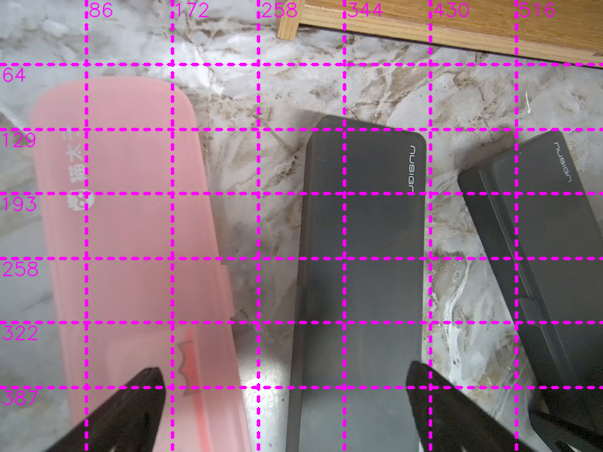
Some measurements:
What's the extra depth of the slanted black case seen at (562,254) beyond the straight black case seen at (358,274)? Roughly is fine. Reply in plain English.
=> by 39 mm
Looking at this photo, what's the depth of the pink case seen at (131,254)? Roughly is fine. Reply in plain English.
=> Depth: 113 mm.
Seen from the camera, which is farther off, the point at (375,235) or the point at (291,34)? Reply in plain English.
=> The point at (291,34) is the more distant one.
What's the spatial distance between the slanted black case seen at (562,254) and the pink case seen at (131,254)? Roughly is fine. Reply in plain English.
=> Around 255 mm.
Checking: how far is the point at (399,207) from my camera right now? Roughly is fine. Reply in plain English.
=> Estimated at 146 mm.
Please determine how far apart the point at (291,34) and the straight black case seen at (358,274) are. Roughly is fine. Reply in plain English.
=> roughly 144 mm
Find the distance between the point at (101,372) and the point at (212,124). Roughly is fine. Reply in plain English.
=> It's about 130 mm.
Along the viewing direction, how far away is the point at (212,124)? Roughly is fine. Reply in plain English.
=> That's 148 mm.
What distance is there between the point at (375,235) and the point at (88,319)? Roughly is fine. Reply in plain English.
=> About 143 mm, straight-line.
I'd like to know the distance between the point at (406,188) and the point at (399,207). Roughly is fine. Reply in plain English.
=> approx 11 mm
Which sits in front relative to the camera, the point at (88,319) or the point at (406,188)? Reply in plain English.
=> It's the point at (88,319).
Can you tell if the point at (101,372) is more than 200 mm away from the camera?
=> No
